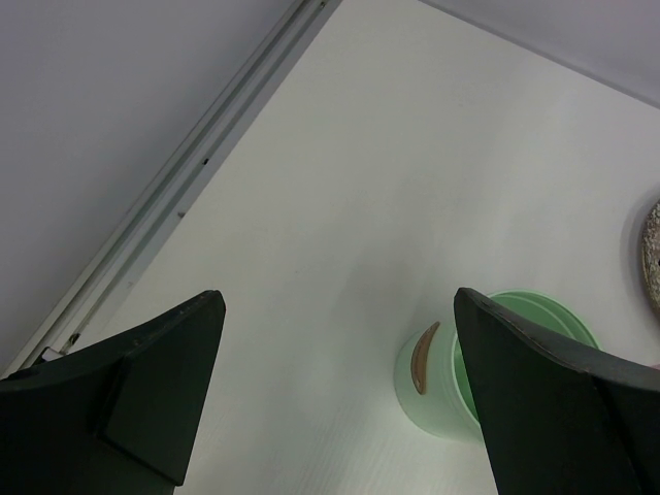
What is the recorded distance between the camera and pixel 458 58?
0.542 m

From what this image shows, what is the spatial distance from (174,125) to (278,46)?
0.190m

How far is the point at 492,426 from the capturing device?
4.45 inches

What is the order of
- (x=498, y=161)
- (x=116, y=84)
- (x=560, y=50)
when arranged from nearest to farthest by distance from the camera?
(x=116, y=84) < (x=498, y=161) < (x=560, y=50)

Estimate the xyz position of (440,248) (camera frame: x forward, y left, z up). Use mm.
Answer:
(442, -116, 0)

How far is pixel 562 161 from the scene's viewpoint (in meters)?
0.497

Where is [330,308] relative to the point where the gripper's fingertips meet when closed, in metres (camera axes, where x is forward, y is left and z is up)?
(0.259, 0.006, -0.042)

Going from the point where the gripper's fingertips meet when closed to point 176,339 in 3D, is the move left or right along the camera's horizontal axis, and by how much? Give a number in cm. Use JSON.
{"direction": "left", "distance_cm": 4.4}

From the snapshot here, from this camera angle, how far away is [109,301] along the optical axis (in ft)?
1.334

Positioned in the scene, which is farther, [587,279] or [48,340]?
[587,279]

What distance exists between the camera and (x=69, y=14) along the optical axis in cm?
29.4

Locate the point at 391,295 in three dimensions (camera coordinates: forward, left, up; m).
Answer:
(0.418, -0.058, -0.049)

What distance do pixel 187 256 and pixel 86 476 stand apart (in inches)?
14.11

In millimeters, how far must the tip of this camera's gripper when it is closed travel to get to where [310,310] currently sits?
261

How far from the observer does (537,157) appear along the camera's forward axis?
49.6 centimetres

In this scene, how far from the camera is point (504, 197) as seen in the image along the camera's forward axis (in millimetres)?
472

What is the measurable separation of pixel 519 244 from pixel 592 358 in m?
0.400

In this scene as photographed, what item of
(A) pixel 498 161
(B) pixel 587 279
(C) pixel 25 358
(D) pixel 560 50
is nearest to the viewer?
(C) pixel 25 358

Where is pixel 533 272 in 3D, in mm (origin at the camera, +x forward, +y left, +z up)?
(441, -218, -27)

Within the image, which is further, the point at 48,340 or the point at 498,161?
the point at 498,161

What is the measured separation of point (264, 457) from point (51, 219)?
0.291m

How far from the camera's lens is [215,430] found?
1.180 ft

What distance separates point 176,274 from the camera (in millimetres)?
406

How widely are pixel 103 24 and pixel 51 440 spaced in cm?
36.5

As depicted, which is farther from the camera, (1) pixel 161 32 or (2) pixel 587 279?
(2) pixel 587 279

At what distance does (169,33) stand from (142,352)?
0.404m

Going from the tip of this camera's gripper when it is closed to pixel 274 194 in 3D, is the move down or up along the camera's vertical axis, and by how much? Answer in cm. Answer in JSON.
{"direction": "up", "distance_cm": 7.9}
